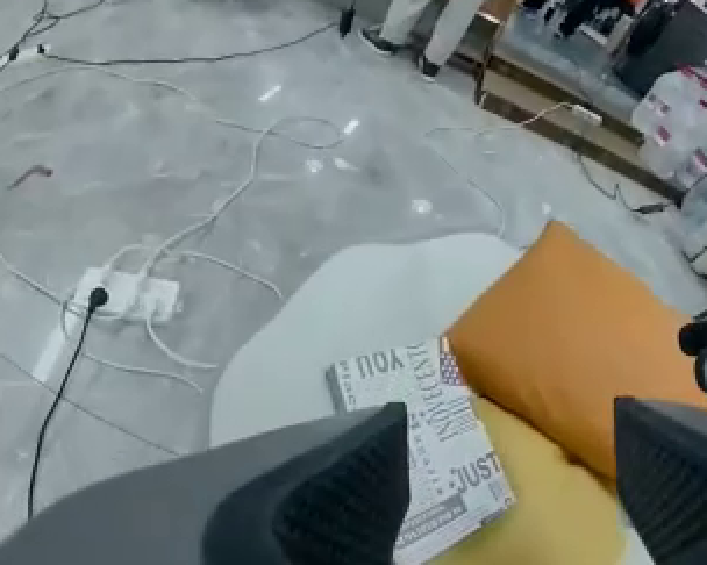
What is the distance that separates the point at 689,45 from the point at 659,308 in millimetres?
2543

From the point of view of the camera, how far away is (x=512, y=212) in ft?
3.62

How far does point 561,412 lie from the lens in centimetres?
45.3

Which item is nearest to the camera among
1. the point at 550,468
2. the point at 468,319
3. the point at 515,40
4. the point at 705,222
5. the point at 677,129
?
the point at 550,468

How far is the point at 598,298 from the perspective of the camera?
525mm

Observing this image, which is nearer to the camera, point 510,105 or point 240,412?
point 240,412

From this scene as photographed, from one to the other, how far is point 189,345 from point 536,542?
67.4cm

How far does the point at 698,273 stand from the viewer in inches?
43.05

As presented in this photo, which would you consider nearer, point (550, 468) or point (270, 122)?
point (550, 468)

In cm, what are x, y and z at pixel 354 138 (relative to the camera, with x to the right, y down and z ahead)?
(-1.7, -48.4, 117.6)

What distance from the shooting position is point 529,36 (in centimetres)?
179.4

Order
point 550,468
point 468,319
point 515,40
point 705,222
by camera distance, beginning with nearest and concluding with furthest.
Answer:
point 550,468
point 468,319
point 705,222
point 515,40

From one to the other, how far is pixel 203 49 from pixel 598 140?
1951 mm

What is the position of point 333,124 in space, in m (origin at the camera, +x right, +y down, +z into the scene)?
(-0.094, -0.540, 1.200)

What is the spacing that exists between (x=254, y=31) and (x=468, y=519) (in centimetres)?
196.0

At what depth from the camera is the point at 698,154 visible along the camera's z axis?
127.7cm

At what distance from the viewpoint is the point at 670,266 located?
3.609ft

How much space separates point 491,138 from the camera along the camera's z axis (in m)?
1.36

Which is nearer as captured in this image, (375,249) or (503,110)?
(375,249)

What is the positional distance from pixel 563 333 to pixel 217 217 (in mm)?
818

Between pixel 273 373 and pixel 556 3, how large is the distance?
3281 mm

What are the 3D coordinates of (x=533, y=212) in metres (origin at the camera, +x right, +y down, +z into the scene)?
(0.629, -0.246, 1.123)

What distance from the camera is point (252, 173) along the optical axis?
100.6cm
